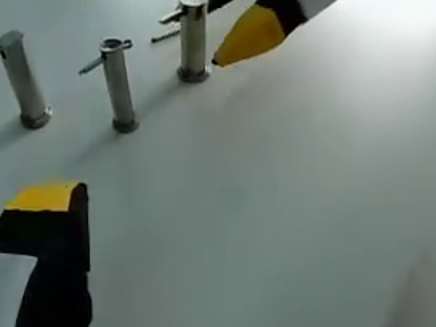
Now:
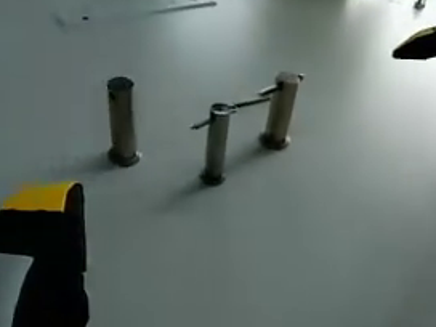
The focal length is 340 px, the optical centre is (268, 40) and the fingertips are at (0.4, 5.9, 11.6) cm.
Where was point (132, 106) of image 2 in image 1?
[28, 60]
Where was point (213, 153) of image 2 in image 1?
[118, 95]
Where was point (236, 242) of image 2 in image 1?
[153, 196]
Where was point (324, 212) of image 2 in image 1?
[253, 148]
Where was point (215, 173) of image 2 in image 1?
[126, 119]
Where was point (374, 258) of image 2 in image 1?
[316, 199]
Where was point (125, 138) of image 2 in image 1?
[29, 97]
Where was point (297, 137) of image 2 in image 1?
[219, 66]
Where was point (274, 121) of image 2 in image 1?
[188, 52]
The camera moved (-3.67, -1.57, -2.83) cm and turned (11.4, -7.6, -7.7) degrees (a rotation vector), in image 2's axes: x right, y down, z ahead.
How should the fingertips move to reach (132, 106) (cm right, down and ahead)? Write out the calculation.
In image 1: (28, 60)
Lens distortion: too large to triangulate
Depth by eye ≈ 21.7 cm
Right of the camera ≈ -9.3 cm
Down from the camera ≈ 4.5 cm
From the fingertips = (right, down, depth) - fingertips = (-9.3, 4.5, 21.7) - (0.4, 5.9, 11.6) = (-9.7, -1.4, 10.1) cm
Would closing now pinch that exact spot? no
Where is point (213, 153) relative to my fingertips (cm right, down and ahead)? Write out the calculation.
In image 1: (118, 95)
Lens distortion: too large to triangulate
Depth by eye ≈ 22.1 cm
Right of the camera ≈ -3.7 cm
Down from the camera ≈ 7.7 cm
From the fingertips = (right, down, depth) - fingertips = (-3.7, 7.7, 22.1) - (0.4, 5.9, 11.6) = (-4.1, 1.8, 10.5) cm
Would closing now pinch that exact spot? no
